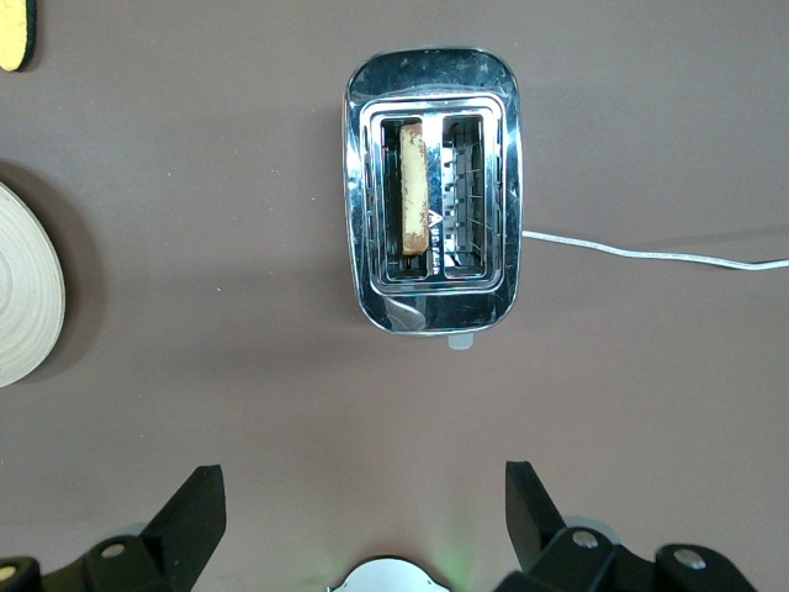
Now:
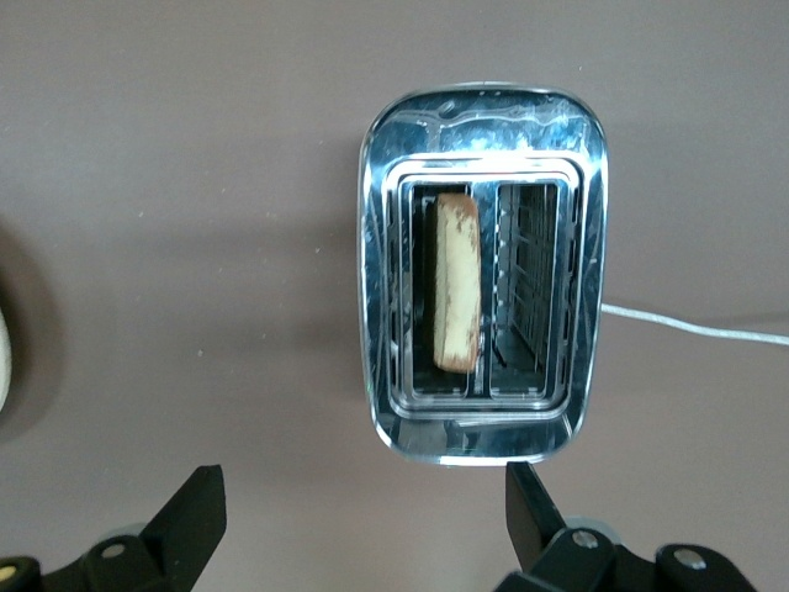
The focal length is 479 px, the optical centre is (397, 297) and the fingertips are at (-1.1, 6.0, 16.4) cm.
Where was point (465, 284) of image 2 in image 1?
[417, 179]
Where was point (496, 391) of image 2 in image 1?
[449, 274]
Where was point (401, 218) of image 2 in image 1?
[374, 146]
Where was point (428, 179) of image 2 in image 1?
[392, 116]
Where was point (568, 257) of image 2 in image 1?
[496, 170]
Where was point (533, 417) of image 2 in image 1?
[477, 292]
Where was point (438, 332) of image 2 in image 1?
[402, 223]
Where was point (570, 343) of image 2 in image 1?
[501, 235]
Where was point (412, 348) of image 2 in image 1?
[386, 244]
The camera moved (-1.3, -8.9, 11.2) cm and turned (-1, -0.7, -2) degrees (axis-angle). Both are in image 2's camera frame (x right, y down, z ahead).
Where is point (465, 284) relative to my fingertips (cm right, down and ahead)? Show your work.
Same point in image 1: (417, 179)
Lens distortion: small
With the camera's turn undone = (417, 179) rotated by (1, 0.7, 2) degrees = (427, 171)
Shift in y = 171 - 284 = -113 px
Pixels from centre = 171 - 297 = -126 px
Depth = (focal length * move down - pixels from centre * move ahead) / shift = (479 * (-8.9) - (-126) * 11.2) / (-113) = (-4263.1 - (-1411.2)) / (-113) = -2851.9 / (-113) = 25.2 cm
Right of the camera = (x - centre x) * depth / focal length = (465 - 397) * 25.2 / 479 = 3.6 cm
Down from the camera = (y - centre y) * depth / focal length = (284 - 297) * 25.2 / 479 = -0.7 cm
From the fingertips = (right, down, depth) - fingertips = (3.6, -0.7, 25.2) - (-1.1, 6.0, 16.4) = (4.7, -6.7, 8.8) cm
Would the fingertips close on that exact spot? no
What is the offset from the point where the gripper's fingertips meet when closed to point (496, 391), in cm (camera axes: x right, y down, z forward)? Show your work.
Same point in image 1: (449, 274)
Lens distortion: small
With the camera's turn undone = (449, 274) rotated by (1, 0.7, 2) degrees = (456, 268)
Shift in y = 268 - 391 = -123 px
Pixels from centre = 268 - 297 = -29 px
Depth = (focal length * move down - pixels from centre * move ahead) / shift = (479 * (-8.9) - (-29) * 11.2) / (-123) = (-4263.1 - (-324.8)) / (-123) = -3938.3 / (-123) = 32.0 cm
Right of the camera = (x - centre x) * depth / focal length = (496 - 397) * 32.0 / 479 = 6.6 cm
Down from the camera = (y - centre y) * depth / focal length = (391 - 297) * 32.0 / 479 = 6.3 cm
From the fingertips = (right, down, depth) - fingertips = (6.6, 6.3, 32.0) - (-1.1, 6.0, 16.4) = (7.7, 0.3, 15.6) cm
Would the fingertips close on that exact spot? no
